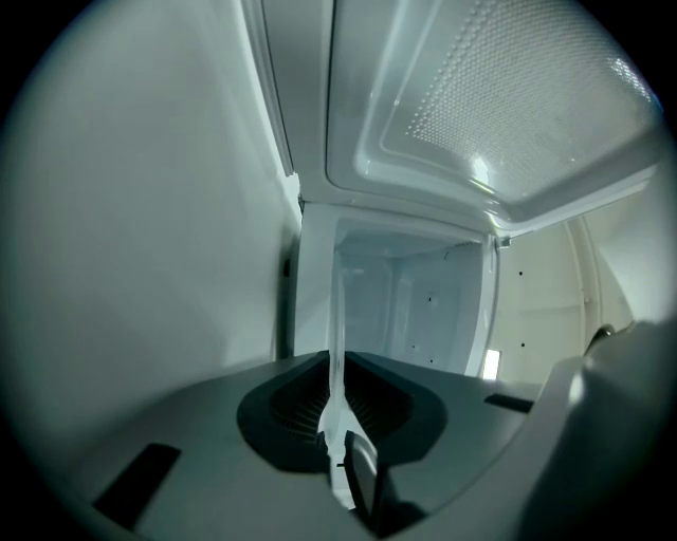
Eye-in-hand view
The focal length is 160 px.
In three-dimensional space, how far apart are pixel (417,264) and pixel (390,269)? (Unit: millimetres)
~99 millimeters
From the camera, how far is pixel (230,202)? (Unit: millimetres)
~59 millimeters
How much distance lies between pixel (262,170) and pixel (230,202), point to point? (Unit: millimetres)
~40 millimeters
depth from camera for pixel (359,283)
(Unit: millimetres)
~394 millimeters
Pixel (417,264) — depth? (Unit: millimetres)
~305 millimeters
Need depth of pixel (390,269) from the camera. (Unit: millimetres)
~400 millimeters
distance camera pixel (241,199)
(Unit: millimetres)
~68 millimeters
